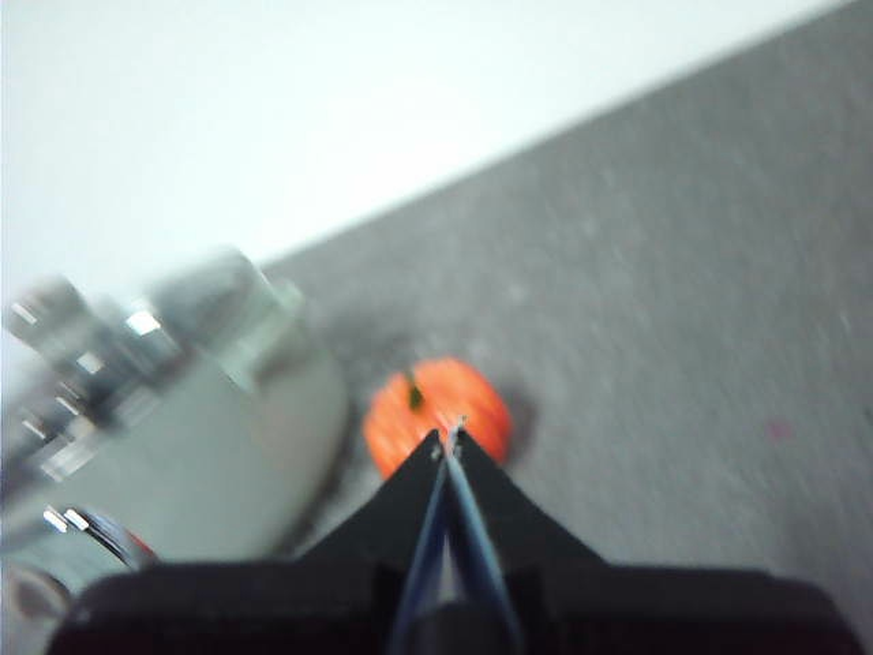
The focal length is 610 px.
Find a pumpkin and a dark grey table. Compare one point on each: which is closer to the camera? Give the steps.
Pumpkin: pixel (437, 410), depth ≈ 33.3 cm
Dark grey table: pixel (682, 273), depth ≈ 40.3 cm
Depths: 33.3 < 40.3
Answer: pumpkin
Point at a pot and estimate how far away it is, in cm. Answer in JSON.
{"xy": [179, 423], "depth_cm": 32.7}
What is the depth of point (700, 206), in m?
0.456
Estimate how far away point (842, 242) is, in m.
0.351
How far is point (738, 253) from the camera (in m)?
0.390
